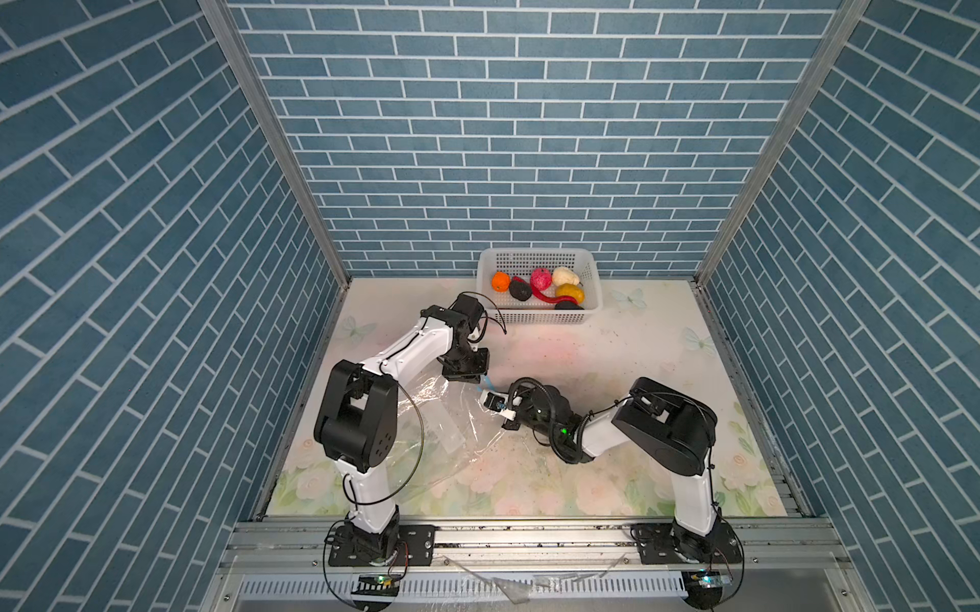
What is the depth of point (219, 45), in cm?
73.5
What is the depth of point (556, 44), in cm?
76.3
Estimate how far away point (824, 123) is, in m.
0.796
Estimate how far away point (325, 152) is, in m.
0.939
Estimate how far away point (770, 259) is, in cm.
95.1
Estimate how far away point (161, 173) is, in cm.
60.6
